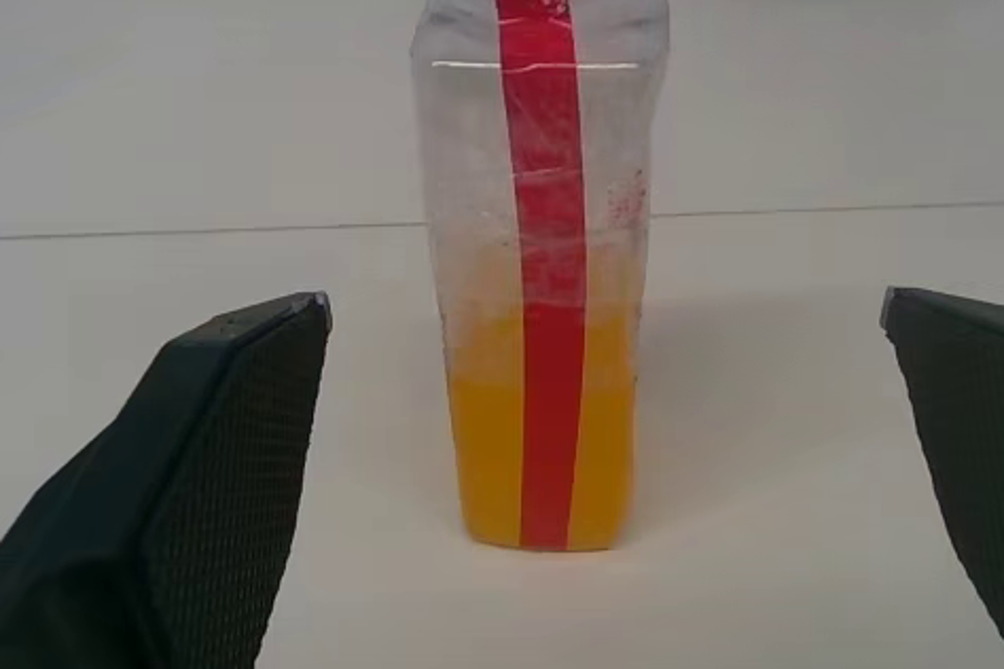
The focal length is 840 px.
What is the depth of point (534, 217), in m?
0.151
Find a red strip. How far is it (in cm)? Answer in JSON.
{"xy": [534, 7], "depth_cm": 13.4}
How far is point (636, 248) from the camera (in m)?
0.163
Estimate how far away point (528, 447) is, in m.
0.185
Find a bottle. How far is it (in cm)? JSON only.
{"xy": [539, 53], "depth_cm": 13.4}
